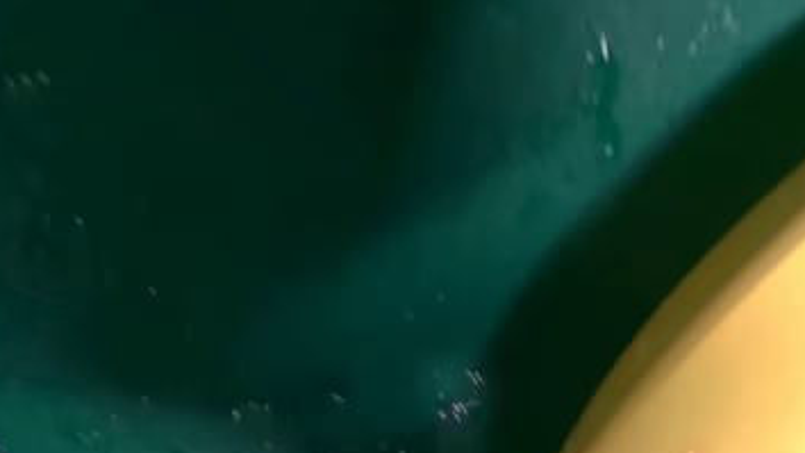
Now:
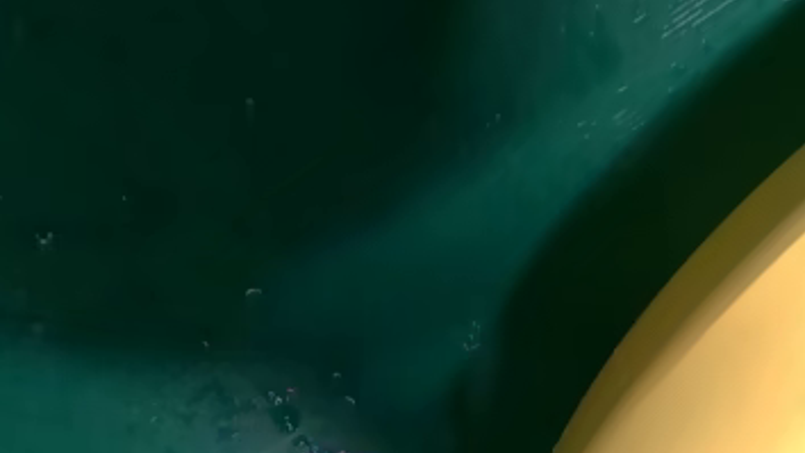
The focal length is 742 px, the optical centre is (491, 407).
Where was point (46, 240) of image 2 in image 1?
[242, 411]
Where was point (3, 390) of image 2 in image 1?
out of view
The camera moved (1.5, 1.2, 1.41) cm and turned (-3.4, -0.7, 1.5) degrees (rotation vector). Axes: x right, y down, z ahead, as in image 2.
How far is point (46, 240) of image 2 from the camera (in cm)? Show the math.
Match in image 1: (242, 411)
Lens distortion: small
With the camera's turn undone = (242, 411) rotated by (3.4, 0.7, -1.5) degrees = (251, 373)
Disparity in x = 251 − 46 = 205 px
Pixels from centre = 251 − 491 = -240 px
Depth = (focal length × move right − pixels from centre × move ahead) / disparity = (742 × 1.5 − (-240) × 1.41) / 205 = (1113 − (-338.4)) / 205 = 1451.4 / 205 = 7.1 cm
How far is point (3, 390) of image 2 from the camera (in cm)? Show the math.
Match in image 1: out of view, so can't triangulate
Depth ≈ 7.8 cm
